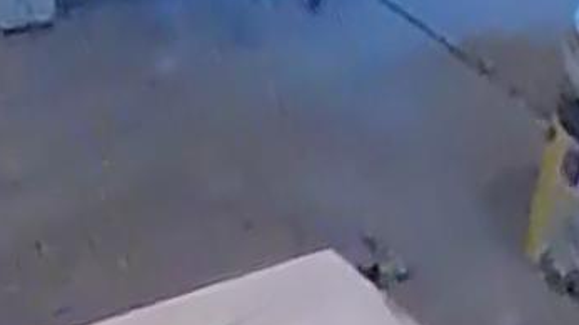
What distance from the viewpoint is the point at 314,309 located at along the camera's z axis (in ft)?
2.675

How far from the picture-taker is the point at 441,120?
1.400 meters

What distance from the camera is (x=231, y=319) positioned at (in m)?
0.792

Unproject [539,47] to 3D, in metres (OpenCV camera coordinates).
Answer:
(0.313, -0.144, 1.507)

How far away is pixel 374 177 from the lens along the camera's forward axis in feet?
4.449

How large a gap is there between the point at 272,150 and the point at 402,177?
0.711ft

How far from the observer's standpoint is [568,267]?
0.900 meters

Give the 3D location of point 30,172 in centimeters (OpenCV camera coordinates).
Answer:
(-24.6, 0.9, 109.8)

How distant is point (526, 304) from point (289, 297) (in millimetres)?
185

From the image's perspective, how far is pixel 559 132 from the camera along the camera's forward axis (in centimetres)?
90.7

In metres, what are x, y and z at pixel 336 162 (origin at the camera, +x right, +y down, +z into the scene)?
(0.051, 0.000, 1.295)

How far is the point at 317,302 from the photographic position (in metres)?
0.820

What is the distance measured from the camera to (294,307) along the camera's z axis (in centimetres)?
81.3

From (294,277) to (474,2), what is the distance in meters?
0.692

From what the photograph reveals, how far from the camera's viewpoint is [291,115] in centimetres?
121.2
